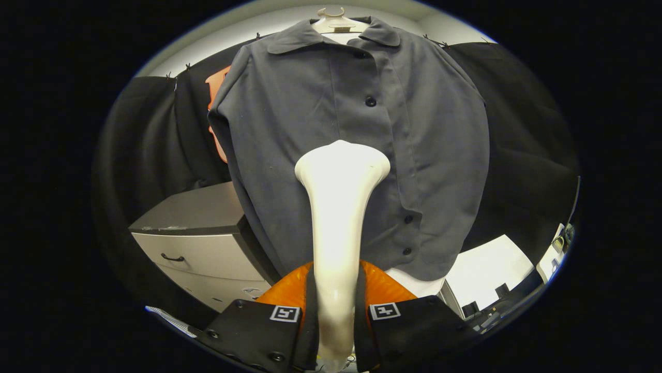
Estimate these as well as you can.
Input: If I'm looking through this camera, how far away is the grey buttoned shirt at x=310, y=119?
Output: 20.5 centimetres
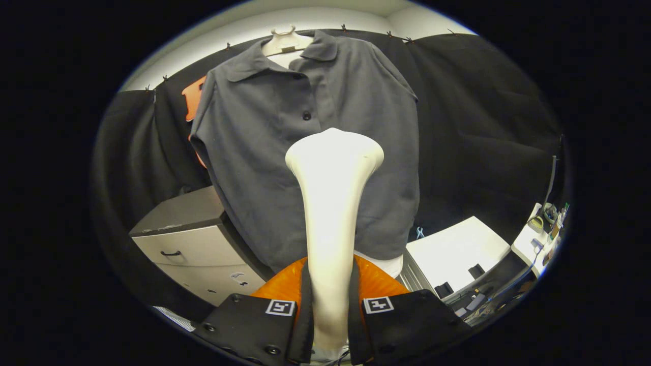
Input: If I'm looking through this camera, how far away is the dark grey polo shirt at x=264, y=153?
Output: 28.1 centimetres
